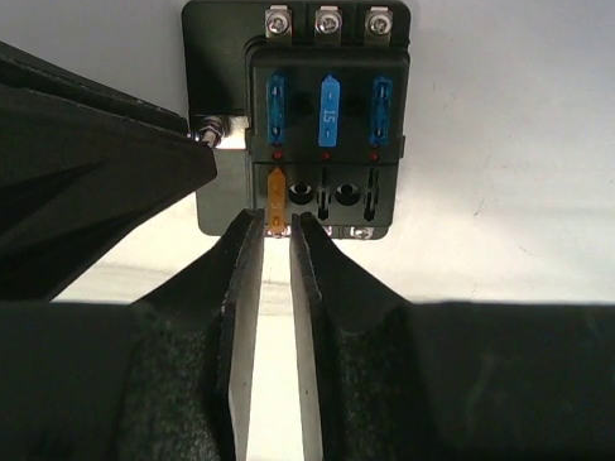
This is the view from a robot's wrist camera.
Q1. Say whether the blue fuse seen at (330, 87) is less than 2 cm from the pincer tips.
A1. No

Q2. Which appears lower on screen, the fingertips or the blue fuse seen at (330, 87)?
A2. The fingertips

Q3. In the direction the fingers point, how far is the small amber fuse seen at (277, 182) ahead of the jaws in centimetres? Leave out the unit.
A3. 1.8

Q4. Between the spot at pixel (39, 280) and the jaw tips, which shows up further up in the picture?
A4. The jaw tips

